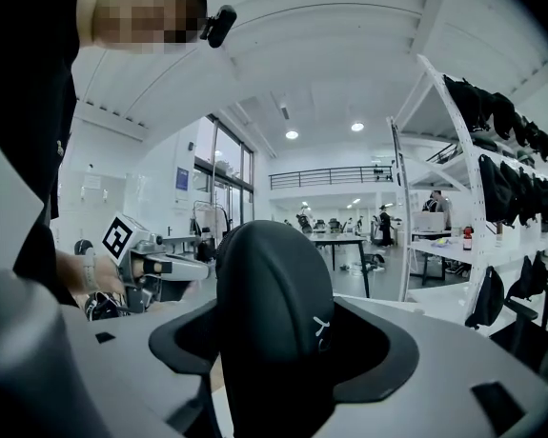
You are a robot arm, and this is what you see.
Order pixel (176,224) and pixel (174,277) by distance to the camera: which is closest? Pixel (174,277).
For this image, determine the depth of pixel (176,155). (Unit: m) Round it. Approximately 2.6 m.
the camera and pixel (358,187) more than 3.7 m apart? Yes.
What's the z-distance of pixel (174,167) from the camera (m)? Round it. Approximately 2.6 m.
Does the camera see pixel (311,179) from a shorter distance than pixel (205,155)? No.
